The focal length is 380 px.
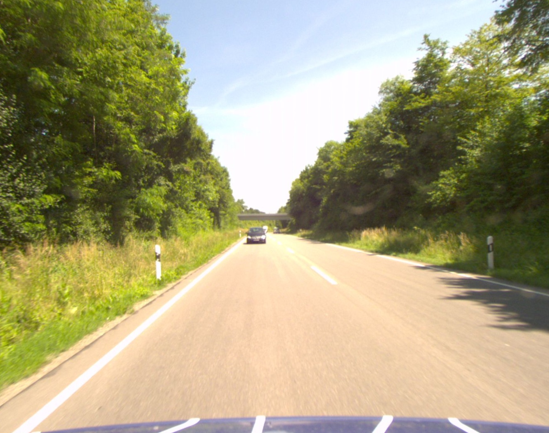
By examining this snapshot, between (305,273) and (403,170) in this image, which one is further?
(403,170)

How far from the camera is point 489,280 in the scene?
1006cm

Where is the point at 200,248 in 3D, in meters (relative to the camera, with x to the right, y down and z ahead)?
(-4.67, 2.02, 23.11)

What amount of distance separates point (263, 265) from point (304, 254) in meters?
5.18

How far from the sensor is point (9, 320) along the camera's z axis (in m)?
5.56

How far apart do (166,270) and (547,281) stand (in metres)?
11.8

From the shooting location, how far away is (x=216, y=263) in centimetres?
1663

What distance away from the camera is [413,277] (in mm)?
11008

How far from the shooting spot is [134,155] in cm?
1627

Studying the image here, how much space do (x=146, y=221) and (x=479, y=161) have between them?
2121 centimetres

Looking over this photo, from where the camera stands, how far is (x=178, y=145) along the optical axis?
86.6 feet

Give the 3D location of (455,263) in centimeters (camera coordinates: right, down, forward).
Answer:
(623, 167, 1323)

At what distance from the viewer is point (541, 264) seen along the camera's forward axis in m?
10.9

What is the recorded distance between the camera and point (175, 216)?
2923 centimetres

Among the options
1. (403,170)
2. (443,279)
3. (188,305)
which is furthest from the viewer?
(403,170)

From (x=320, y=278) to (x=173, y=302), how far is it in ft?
15.0

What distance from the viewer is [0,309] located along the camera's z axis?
19.8 feet

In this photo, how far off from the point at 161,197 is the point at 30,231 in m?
15.4

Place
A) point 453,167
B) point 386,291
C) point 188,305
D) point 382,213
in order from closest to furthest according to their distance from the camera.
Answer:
point 188,305, point 386,291, point 453,167, point 382,213

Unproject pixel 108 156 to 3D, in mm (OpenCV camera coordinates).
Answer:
(-8175, -2898, 18159)

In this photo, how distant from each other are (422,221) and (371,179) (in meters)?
9.89

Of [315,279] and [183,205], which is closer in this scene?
[315,279]

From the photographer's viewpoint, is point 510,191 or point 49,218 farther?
point 510,191
